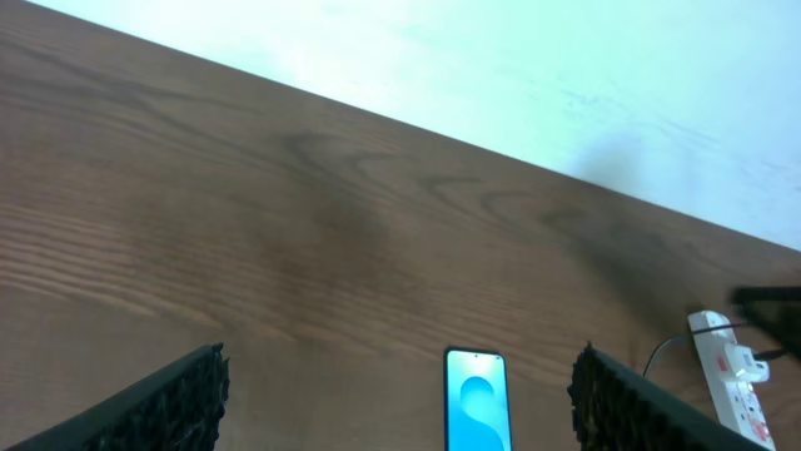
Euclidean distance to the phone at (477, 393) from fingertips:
15 inches
